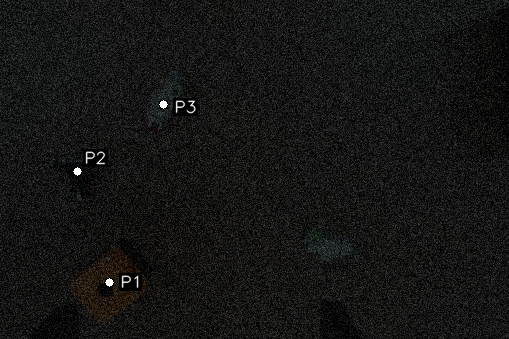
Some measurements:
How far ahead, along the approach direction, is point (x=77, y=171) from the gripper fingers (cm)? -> 37.4 centimetres
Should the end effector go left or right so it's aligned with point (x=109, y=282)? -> left
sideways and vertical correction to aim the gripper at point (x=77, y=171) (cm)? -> left by 18.8 centimetres and up by 1.1 centimetres
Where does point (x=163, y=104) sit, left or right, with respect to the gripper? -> left
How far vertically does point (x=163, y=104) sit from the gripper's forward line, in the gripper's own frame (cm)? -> up by 9.8 centimetres
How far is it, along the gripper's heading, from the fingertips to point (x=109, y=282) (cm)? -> 36.1 centimetres
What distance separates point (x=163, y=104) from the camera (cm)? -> 51.0 centimetres
